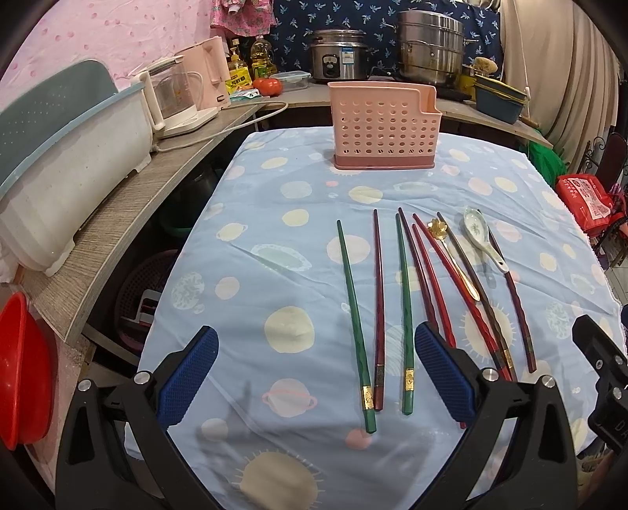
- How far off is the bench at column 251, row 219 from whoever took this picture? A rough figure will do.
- 32 cm
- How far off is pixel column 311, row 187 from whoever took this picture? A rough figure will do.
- 36 cm
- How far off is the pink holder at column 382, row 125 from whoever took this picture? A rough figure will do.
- 33 cm
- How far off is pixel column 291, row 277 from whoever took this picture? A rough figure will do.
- 25 cm
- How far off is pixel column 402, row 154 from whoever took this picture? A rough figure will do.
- 37 cm
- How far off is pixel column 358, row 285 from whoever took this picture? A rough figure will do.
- 24 cm
